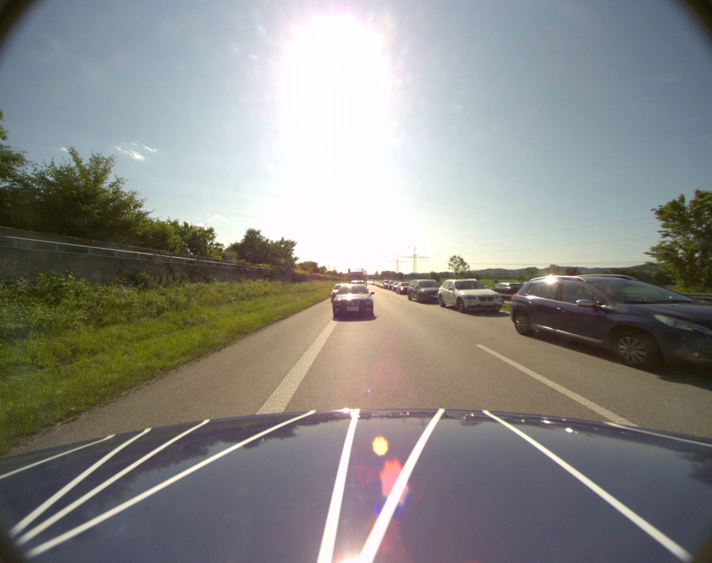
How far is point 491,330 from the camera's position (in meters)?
8.17

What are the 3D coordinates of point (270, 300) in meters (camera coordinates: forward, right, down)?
(18.26, -6.32, 1.17)

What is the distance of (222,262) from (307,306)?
19.7 feet

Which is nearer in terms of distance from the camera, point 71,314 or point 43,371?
point 43,371

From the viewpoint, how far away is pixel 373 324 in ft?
31.5

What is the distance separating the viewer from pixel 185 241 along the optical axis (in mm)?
14403

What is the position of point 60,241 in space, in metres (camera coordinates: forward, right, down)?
(7.26, -8.61, -1.23)

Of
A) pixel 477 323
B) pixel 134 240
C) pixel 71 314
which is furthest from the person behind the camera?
pixel 134 240

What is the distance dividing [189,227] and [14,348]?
11.9 m

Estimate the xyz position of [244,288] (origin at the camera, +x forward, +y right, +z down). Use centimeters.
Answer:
(1636, -741, 29)

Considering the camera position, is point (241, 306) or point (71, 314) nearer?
point (71, 314)

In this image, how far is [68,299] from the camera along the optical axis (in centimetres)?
665

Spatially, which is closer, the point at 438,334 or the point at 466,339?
the point at 466,339

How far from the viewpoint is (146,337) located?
7.24m

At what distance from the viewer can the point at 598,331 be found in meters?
4.55

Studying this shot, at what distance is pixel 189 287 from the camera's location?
12216mm

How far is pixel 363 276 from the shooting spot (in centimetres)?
4334

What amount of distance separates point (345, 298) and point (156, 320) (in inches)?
274

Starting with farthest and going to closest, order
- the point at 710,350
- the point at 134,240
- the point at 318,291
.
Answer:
the point at 318,291
the point at 134,240
the point at 710,350

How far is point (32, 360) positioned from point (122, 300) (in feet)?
11.4

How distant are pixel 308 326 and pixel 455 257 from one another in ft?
217

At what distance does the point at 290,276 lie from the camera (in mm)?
31089

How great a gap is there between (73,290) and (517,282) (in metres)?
49.5
